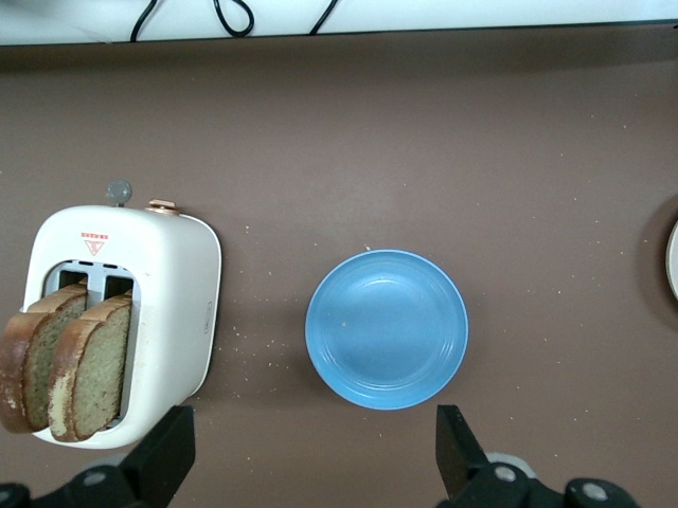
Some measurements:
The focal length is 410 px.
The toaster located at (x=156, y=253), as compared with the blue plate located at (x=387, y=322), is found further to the left in the image.
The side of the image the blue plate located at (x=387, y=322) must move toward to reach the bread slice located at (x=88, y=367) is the left.
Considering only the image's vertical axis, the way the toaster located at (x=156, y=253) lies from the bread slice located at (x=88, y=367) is up.
